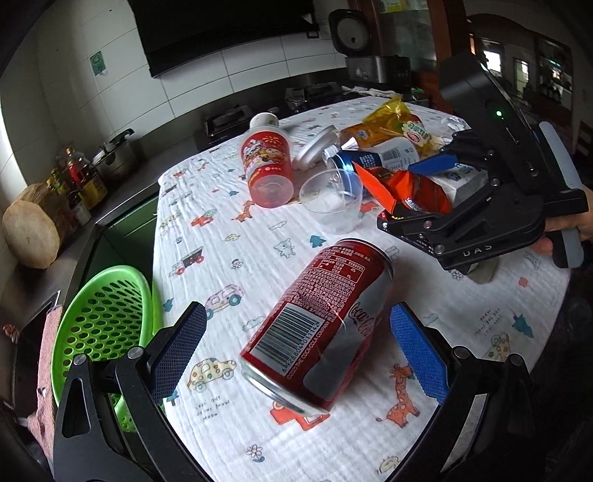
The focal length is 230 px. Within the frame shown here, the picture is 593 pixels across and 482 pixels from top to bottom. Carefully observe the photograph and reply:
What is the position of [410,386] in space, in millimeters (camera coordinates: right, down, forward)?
(78, 104, 122)

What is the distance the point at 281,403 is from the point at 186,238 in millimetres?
274

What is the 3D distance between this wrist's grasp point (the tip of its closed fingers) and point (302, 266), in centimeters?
9.5

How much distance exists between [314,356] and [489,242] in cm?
12.2

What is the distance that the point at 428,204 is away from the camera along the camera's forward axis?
0.18 metres

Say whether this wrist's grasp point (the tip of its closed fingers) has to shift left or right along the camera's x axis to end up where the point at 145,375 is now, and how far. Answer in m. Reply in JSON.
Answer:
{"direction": "left", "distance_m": 0.054}

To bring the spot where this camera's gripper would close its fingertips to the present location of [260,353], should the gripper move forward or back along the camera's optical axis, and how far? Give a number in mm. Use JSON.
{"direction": "back", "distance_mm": 25}

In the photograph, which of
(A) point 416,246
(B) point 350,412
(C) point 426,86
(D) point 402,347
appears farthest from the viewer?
(C) point 426,86

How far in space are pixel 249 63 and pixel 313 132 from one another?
82.6 centimetres

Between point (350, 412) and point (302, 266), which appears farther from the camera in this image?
point (302, 266)

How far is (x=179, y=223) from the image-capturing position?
338mm

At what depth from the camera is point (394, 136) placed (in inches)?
10.39

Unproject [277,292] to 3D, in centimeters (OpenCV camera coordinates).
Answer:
(-2.0, 5.0, 20.9)

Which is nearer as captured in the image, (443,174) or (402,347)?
(402,347)

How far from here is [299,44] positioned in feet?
3.06

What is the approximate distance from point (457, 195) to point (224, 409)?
0.30m

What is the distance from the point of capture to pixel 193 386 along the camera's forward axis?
151 mm

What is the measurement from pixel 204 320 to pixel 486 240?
168mm

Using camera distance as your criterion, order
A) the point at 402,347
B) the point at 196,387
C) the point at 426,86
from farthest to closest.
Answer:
the point at 426,86 > the point at 196,387 > the point at 402,347

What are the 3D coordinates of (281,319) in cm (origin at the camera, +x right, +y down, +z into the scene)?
(-0.9, 4.4, 12.0)

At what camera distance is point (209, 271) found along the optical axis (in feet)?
0.81

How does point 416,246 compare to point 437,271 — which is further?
point 416,246

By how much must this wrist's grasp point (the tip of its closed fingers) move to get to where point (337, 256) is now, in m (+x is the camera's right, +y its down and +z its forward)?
(0.025, -0.024, 0.012)

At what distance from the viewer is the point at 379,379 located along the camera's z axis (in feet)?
0.44

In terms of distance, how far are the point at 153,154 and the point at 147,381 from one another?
4.017ft

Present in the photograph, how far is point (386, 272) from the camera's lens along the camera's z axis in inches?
5.45

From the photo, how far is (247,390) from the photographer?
0.477ft
